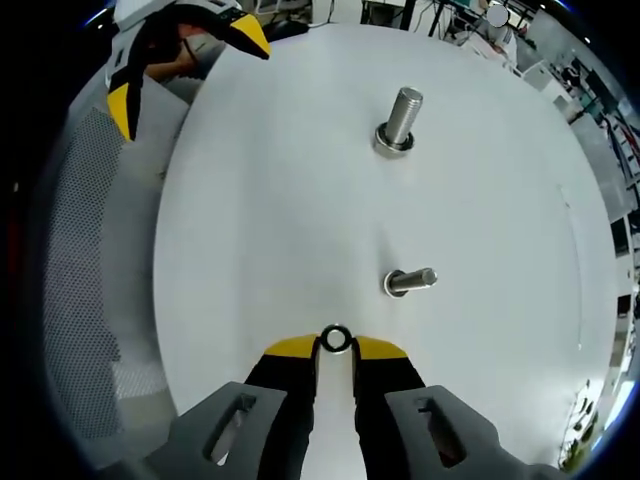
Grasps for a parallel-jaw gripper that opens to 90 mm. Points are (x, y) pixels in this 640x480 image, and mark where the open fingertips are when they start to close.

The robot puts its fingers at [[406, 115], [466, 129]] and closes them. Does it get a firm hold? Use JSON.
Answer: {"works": false, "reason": "finger_hits_object"}

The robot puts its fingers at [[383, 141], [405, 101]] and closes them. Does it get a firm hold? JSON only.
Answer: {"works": true}

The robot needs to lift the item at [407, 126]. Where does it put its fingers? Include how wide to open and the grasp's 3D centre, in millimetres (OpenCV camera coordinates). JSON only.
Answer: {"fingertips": [[376, 112], [424, 133]], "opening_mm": 41, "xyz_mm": [57, -96, 140]}

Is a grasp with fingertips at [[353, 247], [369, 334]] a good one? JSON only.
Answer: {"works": false, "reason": "misses"}

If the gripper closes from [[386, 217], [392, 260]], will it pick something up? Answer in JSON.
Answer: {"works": false, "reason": "misses"}

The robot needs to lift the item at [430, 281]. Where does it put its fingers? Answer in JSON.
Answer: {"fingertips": [[404, 255], [413, 307]]}

